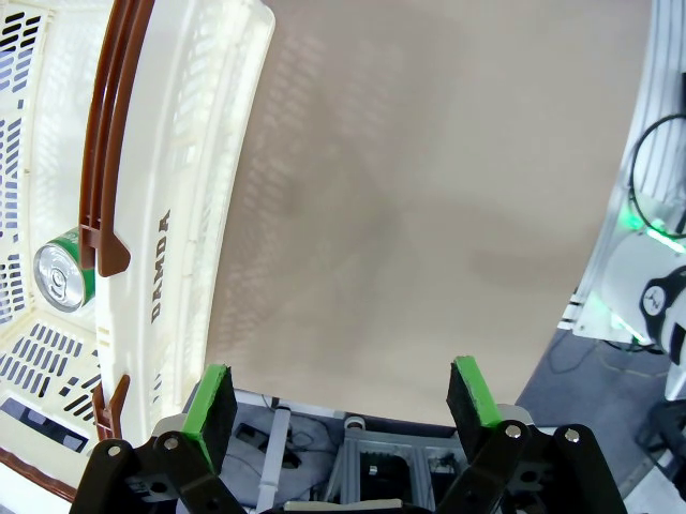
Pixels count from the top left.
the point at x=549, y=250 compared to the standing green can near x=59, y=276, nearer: The standing green can near x=59, y=276
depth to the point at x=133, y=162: 134 mm
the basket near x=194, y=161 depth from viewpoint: 216 mm
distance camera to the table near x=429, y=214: 332 mm
